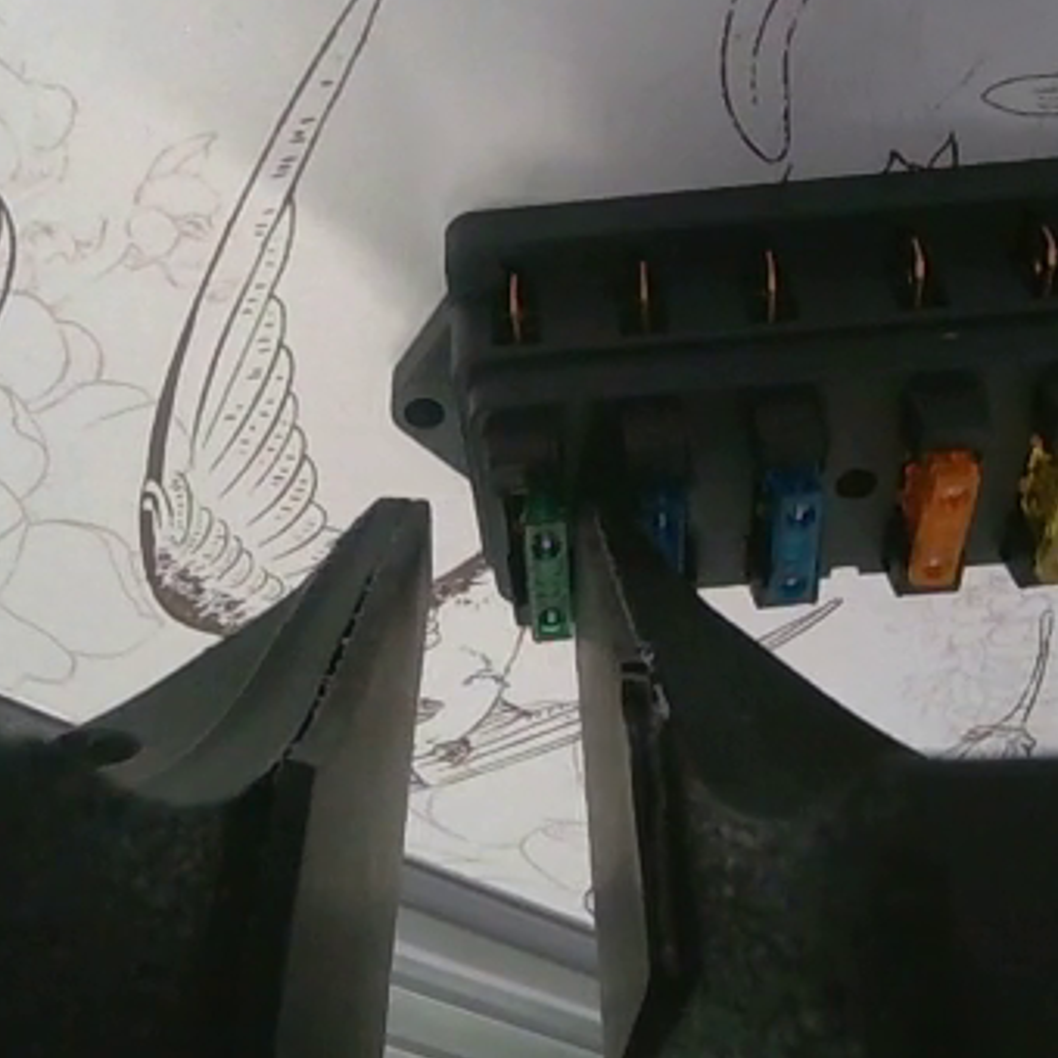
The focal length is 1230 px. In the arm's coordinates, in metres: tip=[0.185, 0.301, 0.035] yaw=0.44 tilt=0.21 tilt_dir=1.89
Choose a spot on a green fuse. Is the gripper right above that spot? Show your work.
Green fuse: pixel (552, 564)
Spot straight below the gripper: (467, 528)
Error right in the image ≈ 0.010 m
Error up in the image ≈ -0.002 m
Image right, in the arm's axes = (cos(yaw), sin(yaw)) = (cos(0.44), sin(0.44)) = (0.905, 0.426)
Image up, in the arm's axes = (-sin(yaw), cos(yaw)) = (-0.426, 0.905)
Move = error right × image right + error up × image up = 0.010 × (0.905, 0.426) + (-0.002) × (-0.426, 0.905) = (0.010, 0.002) m
New position = tip + move = (0.185, 0.301) + (0.010, 0.002) = (0.195, 0.303) m
Distance to move = √(0.010² + 0.002²) = 0.010 m
Lined up (within 0.02 m)? 0.010 < 0.02, so yes
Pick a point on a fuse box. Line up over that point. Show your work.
Fuse box: pixel (847, 294)
Spot straight below the gripper: (467, 528)
Error right in the image ≈ 0.045 m
Error up in the image ≈ 0.025 m
Image right, in the arm's axes = (cos(yaw), sin(yaw)) = (cos(0.44), sin(0.44)) = (0.905, 0.426)
Image up, in the arm's axes = (-sin(yaw), cos(yaw)) = (-0.426, 0.905)
Move = error right × image right + error up × image up = 0.045 × (0.905, 0.426) + 0.025 × (-0.426, 0.905) = (0.030, 0.042) m
New position = tip + move = (0.185, 0.301) + (0.030, 0.042) = (0.215, 0.343) m
Distance to move = √(0.030² + 0.042²) = 0.052 m
Lined up already (within 0.02 m)? 0.052 ≥ 0.02, so no
